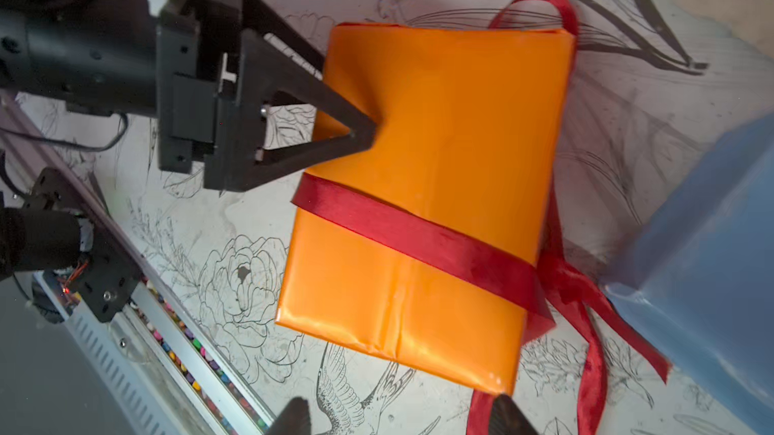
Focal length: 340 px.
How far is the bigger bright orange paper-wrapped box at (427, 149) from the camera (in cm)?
17.4
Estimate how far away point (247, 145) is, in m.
0.156
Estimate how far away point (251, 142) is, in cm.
15.6
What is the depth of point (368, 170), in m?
0.195
